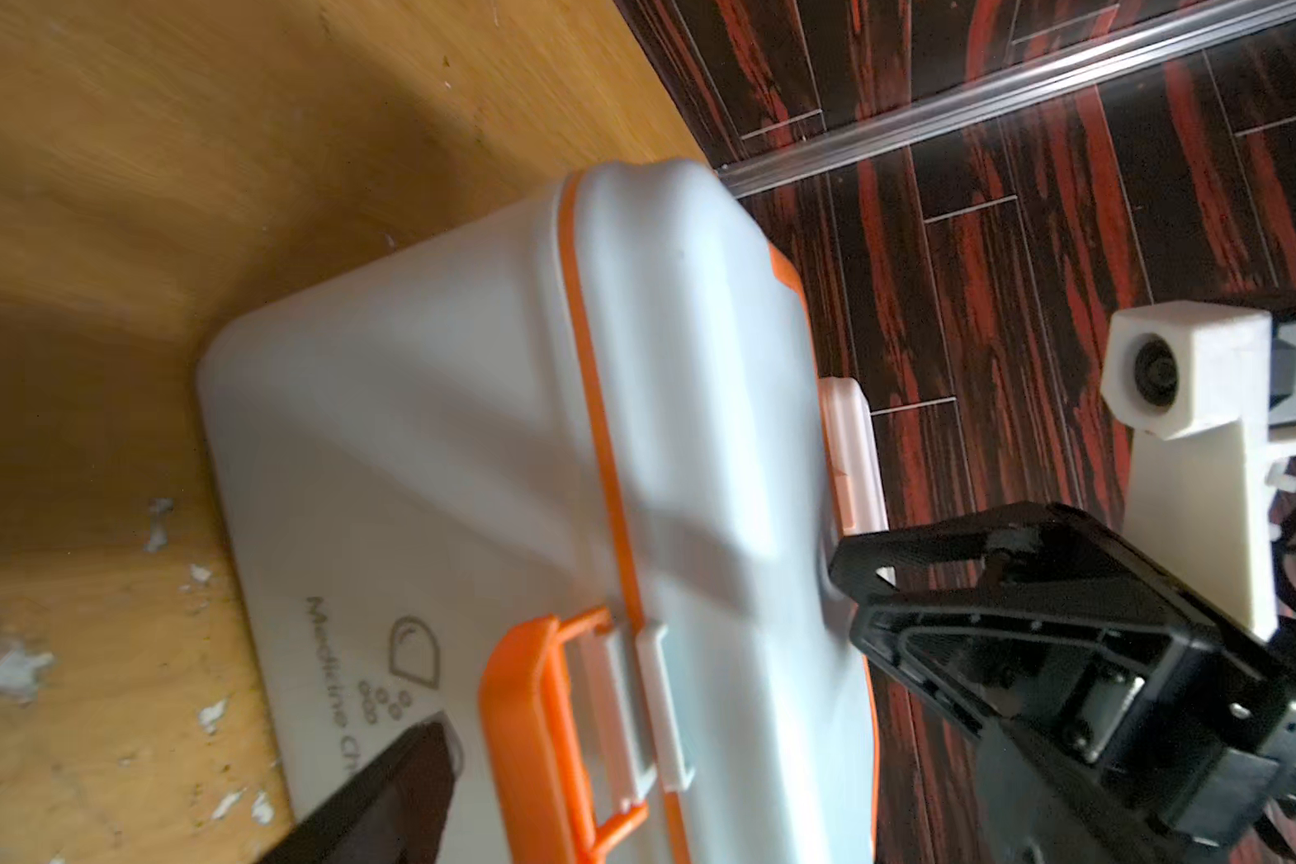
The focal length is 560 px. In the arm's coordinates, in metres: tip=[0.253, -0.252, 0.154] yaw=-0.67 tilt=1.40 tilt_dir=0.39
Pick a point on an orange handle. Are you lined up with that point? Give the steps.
Orange handle: pixel (512, 705)
Going straight down, the gripper lands at: (152, 774)
Gap right in the picture ~ -0.020 m (measured parallel to the ground, though from here the point appears right of the landing spot)
Gap up in the picture ~ 0.006 m
Picture right, in the arm's axes = (cos(yaw), sin(yaw)) = (cos(-0.67), sin(-0.67)) = (0.784, -0.621)
Picture up, in the arm's axes = (-sin(yaw), cos(yaw)) = (0.621, 0.784)
Move = gap right * picture right + gap up * picture up = -0.020 * (0.784, -0.621) + 0.006 * (0.621, 0.784) = (-0.012, 0.017) m
Goal = tip + move = (0.253, -0.252) + (-0.012, 0.017) = (0.241, -0.235) m
Length of the move = sqrt((-0.012)**2 + 0.017**2) = 0.021 m
Lined up (within 0.02 m)? 0.021 >= 0.02, so no
